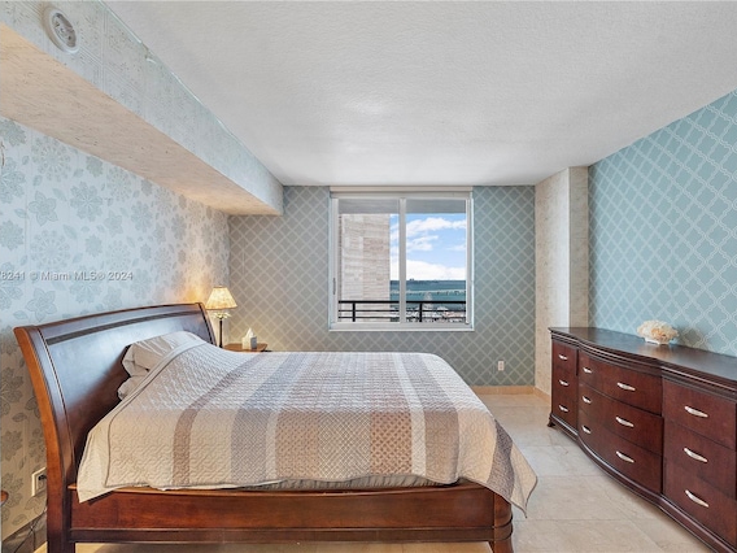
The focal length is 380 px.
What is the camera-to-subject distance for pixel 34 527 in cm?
194

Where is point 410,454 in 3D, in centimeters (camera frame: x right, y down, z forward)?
(21, 85, 179)

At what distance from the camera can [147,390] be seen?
81.2 inches

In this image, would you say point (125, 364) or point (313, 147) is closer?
point (125, 364)

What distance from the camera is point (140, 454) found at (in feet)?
5.90

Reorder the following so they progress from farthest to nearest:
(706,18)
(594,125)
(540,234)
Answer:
(540,234) → (594,125) → (706,18)

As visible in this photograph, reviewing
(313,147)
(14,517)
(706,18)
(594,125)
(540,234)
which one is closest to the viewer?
(706,18)

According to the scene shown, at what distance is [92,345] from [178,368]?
438 millimetres

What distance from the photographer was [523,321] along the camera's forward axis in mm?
4419

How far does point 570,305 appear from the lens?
3651mm

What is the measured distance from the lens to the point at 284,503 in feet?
5.87

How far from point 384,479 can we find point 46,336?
1715mm

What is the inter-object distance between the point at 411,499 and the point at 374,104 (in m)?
2.20

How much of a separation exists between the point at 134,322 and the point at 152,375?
49 cm

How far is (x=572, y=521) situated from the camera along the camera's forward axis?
6.92ft

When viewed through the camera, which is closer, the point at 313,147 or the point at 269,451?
the point at 269,451

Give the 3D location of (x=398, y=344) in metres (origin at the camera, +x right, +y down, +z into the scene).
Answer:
(0.37, 0.81, 4.47)

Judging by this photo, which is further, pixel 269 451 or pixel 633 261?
pixel 633 261

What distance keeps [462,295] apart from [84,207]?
3827 mm

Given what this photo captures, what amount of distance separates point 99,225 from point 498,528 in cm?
280

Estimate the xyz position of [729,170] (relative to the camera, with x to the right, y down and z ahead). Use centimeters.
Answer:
(216, -63, 216)

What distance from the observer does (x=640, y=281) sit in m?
2.93

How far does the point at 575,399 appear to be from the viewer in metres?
3.01
